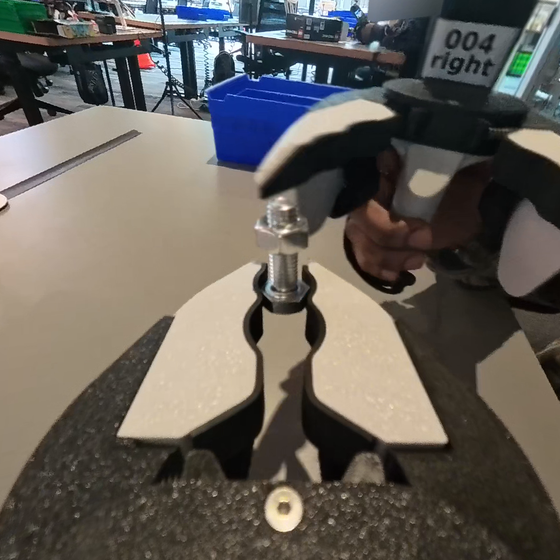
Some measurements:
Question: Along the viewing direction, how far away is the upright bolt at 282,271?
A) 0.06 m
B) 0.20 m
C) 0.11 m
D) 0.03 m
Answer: C) 0.11 m

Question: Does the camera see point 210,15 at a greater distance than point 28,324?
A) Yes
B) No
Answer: A) Yes

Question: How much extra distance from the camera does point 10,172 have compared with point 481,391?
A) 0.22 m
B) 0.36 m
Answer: A) 0.22 m

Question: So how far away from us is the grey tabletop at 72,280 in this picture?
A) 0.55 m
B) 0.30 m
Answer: B) 0.30 m

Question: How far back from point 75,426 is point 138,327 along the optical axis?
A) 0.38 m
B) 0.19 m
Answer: B) 0.19 m

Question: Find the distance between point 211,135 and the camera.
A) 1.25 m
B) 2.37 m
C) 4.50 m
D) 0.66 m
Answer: D) 0.66 m

